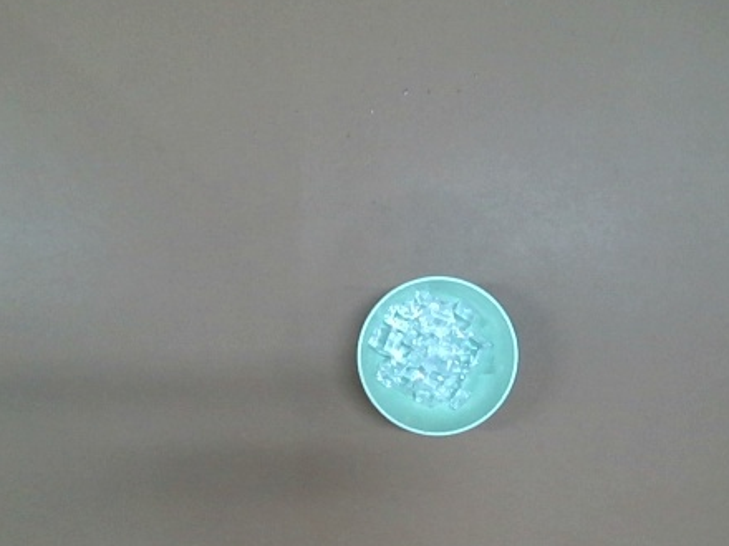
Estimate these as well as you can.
Looking at the green bowl, how wide is it, in m? Round it. -> About 0.13m.
Say the depth of the green bowl. Answer in m. Round it. -> About 0.56m.
